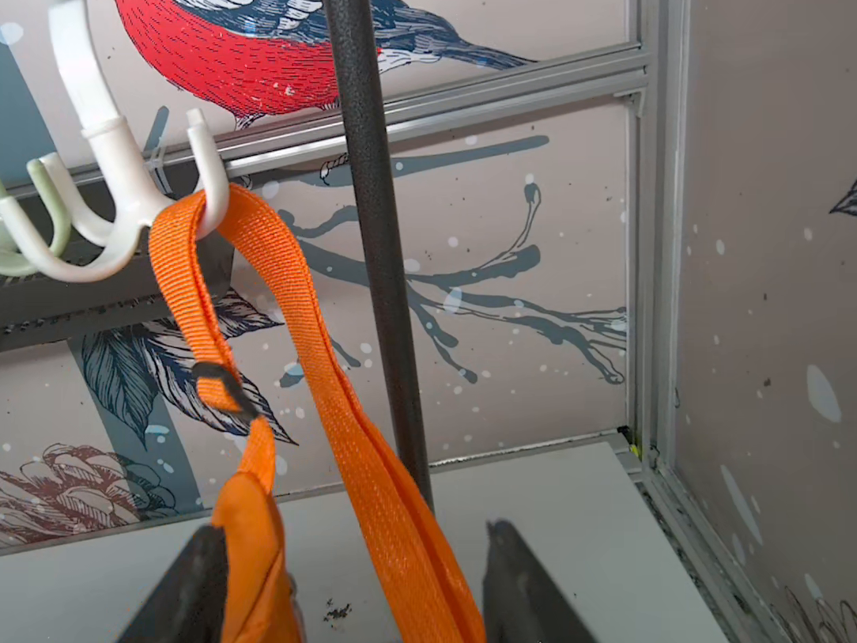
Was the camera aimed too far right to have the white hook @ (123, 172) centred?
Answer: yes
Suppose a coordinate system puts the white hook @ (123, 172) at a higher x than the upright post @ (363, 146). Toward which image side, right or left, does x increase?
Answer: left
